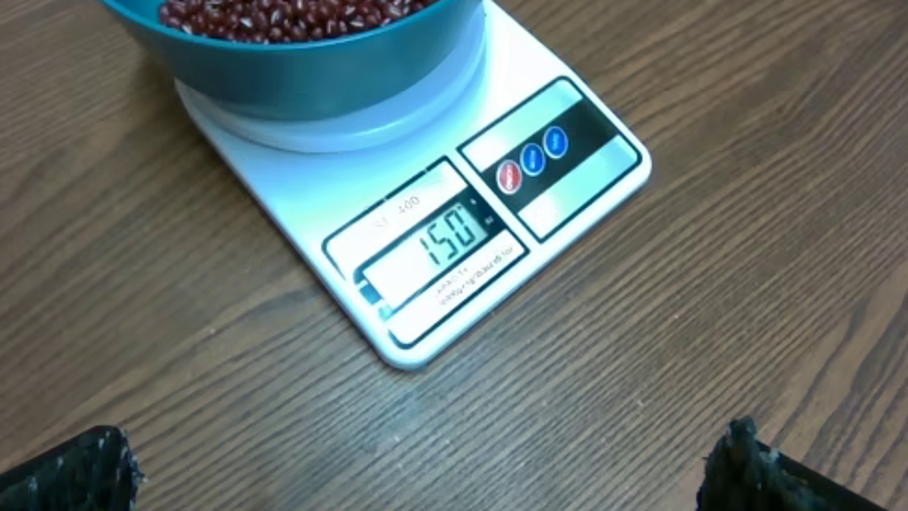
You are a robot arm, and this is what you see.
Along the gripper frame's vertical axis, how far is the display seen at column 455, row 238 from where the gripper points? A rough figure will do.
You'd move 3 centimeters down.
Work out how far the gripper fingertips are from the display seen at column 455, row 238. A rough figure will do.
My estimate: 16 centimeters.
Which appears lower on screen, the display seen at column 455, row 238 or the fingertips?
In the photo, the fingertips appear lower than the display seen at column 455, row 238.
